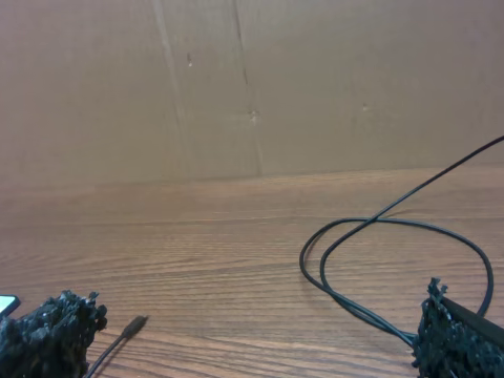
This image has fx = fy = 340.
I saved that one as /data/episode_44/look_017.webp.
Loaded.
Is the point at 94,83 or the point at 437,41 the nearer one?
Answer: The point at 437,41.
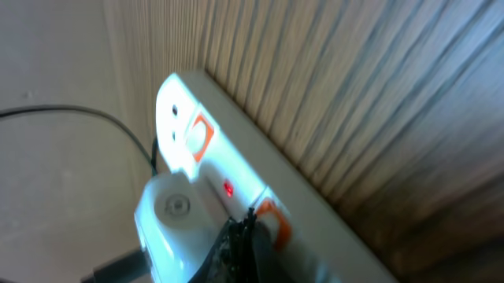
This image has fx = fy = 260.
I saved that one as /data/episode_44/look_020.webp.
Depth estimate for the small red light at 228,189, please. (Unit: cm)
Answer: ~10.8 centimetres.
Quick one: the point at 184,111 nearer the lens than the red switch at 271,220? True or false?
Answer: False.
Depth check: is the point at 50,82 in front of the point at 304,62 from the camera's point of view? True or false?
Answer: False.
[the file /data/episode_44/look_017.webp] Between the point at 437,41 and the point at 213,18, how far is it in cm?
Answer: ~35.7 centimetres.
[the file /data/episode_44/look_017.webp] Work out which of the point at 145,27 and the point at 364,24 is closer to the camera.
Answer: The point at 364,24.
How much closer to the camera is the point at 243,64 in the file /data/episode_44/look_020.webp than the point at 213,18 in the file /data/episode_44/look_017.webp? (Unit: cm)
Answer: 44.9 centimetres.
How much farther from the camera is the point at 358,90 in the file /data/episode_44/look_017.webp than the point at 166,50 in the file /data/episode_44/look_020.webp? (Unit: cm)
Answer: 36.7 centimetres.
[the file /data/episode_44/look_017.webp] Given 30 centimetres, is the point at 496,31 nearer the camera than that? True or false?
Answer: False.
